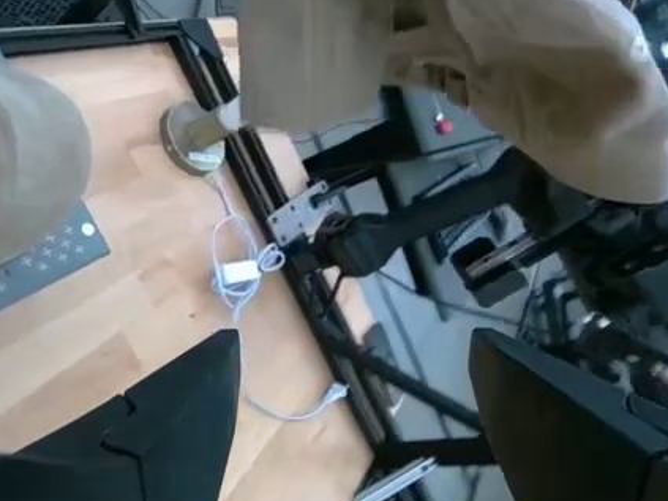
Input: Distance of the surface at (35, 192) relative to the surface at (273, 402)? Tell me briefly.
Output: Looks like 466 mm.
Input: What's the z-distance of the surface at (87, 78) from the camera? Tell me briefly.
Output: Roughly 575 mm.
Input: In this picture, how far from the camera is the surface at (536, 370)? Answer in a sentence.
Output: The camera is 84 mm from the surface at (536, 370).
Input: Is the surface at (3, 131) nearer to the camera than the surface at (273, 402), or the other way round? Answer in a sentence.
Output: The surface at (3, 131) is nearer.
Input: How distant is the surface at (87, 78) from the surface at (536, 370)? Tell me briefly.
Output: 624 mm
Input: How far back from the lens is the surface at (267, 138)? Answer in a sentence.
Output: It's 831 mm away.
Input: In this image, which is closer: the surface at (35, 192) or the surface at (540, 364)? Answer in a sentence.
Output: The surface at (540, 364) is closest.
